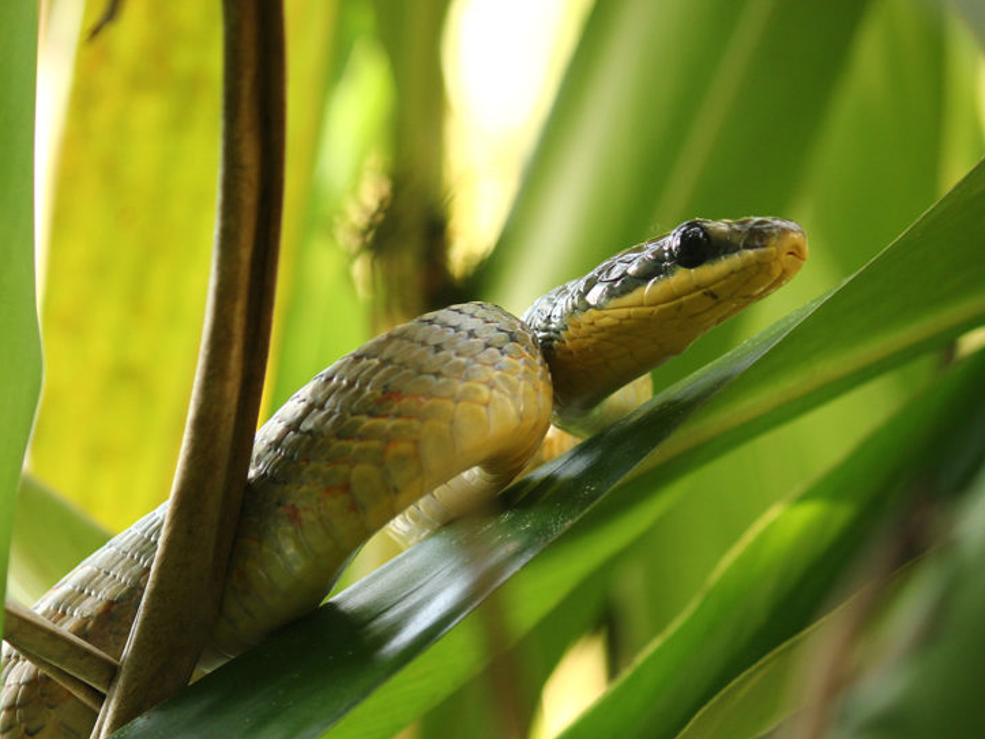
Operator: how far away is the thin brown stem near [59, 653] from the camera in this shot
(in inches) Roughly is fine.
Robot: 9 inches.
